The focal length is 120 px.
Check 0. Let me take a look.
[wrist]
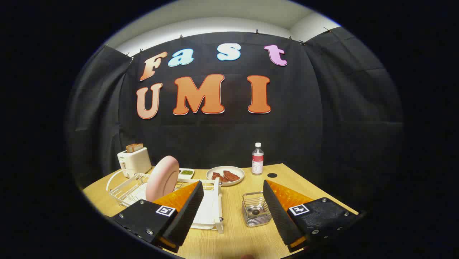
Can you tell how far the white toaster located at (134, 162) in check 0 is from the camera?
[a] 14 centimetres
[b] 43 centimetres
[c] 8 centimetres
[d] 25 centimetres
[b]
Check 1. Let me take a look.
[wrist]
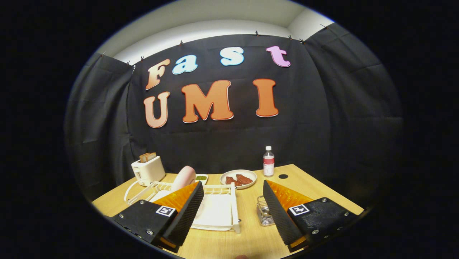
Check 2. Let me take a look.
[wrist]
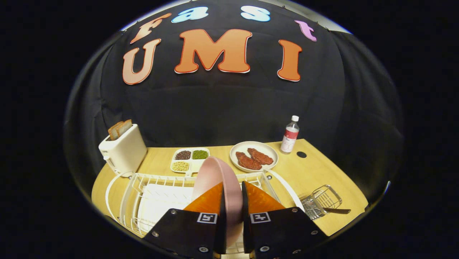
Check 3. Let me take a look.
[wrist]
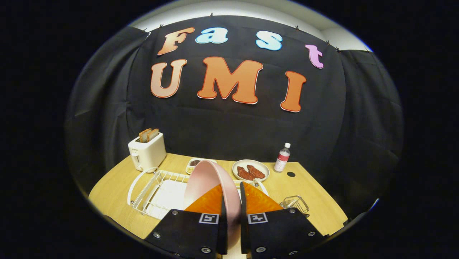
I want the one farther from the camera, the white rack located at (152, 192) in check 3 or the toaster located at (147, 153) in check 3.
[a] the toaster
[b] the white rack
[a]
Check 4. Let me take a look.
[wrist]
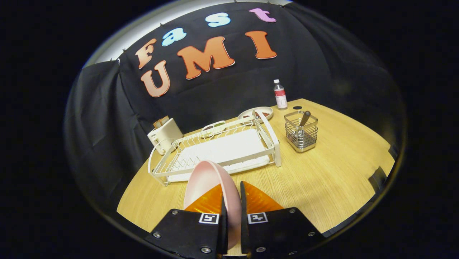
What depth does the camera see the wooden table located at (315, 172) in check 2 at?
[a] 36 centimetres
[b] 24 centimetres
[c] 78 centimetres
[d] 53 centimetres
[a]
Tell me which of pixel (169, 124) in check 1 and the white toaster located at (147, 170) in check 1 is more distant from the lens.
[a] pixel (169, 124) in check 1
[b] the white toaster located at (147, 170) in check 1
[a]
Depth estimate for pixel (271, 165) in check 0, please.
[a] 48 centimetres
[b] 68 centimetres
[b]
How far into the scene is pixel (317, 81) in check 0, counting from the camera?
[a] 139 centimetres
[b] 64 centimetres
[b]
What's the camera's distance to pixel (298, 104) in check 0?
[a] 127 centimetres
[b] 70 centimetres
[b]
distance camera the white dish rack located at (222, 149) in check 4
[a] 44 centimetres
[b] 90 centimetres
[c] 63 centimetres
[a]
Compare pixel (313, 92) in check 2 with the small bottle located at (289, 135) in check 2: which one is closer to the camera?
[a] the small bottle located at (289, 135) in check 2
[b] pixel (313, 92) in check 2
[a]
